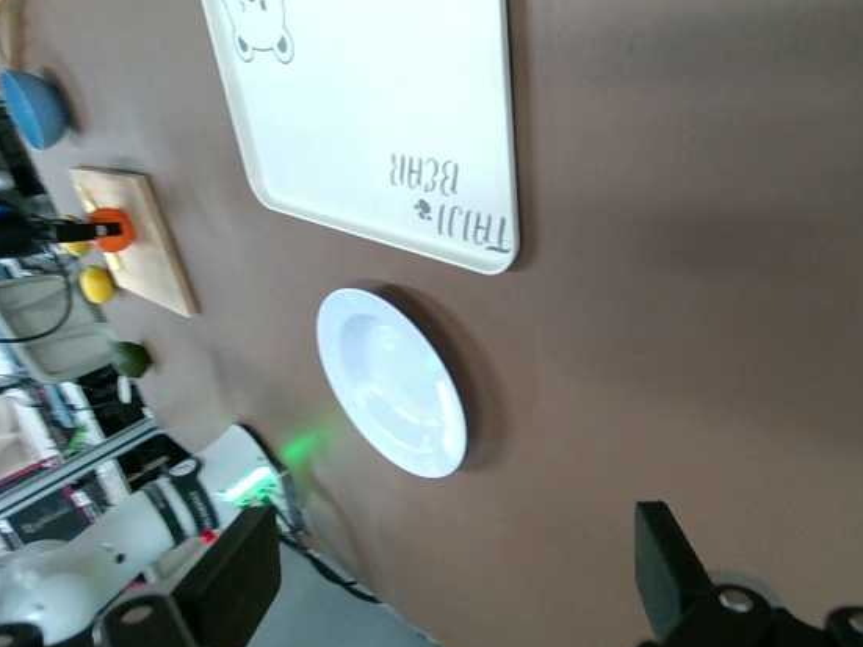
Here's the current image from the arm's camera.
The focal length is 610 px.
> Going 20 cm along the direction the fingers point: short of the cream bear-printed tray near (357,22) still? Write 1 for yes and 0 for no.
1
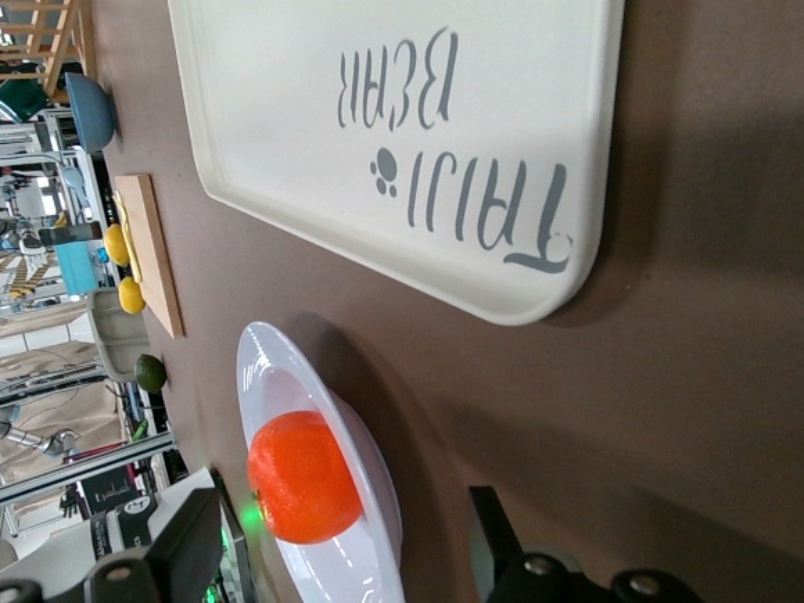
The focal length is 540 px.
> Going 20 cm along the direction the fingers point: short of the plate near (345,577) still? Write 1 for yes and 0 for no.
0
